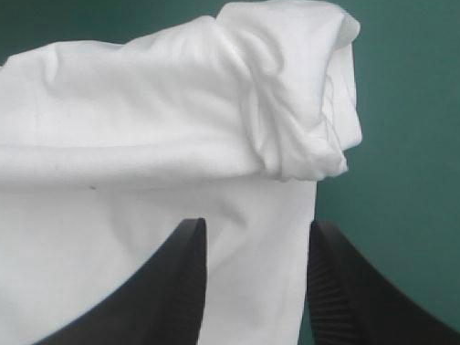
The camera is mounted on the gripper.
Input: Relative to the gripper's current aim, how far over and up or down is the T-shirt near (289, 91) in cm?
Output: I'd say 1.2 centimetres to the right and 3.1 centimetres up.
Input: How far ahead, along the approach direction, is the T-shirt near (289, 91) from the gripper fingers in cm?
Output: Estimated 5.1 centimetres.
